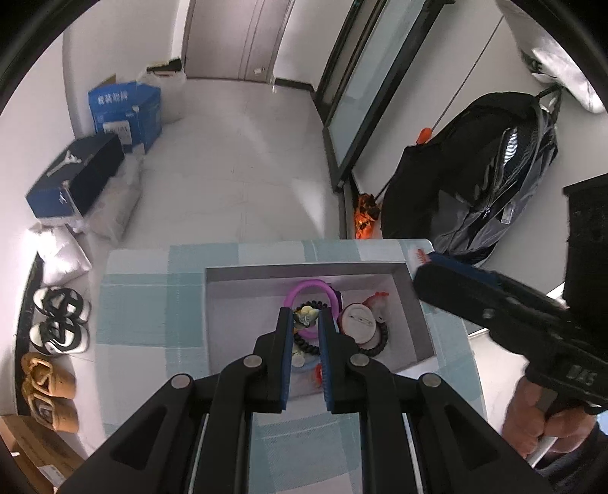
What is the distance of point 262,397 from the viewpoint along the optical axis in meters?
0.065

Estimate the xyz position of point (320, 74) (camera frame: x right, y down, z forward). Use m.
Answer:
(0.143, -1.535, 1.491)

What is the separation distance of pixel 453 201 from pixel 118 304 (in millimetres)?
466

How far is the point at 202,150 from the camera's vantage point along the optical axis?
0.929 m

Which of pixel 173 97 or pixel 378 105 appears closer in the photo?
pixel 378 105

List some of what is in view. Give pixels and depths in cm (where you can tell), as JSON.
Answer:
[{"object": "small flower-like trinket", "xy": [306, 316], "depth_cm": 12.5}, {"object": "blue-and-white checked table", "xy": [144, 304], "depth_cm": 17.7}, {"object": "black bead bracelet", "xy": [382, 343]}, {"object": "purple ring bracelet", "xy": [312, 282]}, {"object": "black backpack", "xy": [474, 171], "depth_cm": 23.5}, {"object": "shallow white box", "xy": [414, 326], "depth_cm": 19.6}]

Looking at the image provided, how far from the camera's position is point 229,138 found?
3.373ft

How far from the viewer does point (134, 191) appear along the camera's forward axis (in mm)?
635

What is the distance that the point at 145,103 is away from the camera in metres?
0.650

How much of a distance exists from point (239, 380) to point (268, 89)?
207.4 centimetres

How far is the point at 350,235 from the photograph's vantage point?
803 millimetres

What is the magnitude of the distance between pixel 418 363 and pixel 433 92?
2.402 ft

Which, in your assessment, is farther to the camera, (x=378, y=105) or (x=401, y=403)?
(x=378, y=105)

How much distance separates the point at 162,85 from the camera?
72.8 centimetres

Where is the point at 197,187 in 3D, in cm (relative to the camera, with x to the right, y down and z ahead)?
(-41.3, -28.0, 81.1)

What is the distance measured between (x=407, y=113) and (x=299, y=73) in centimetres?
156.0

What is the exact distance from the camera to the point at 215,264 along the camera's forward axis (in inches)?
8.60
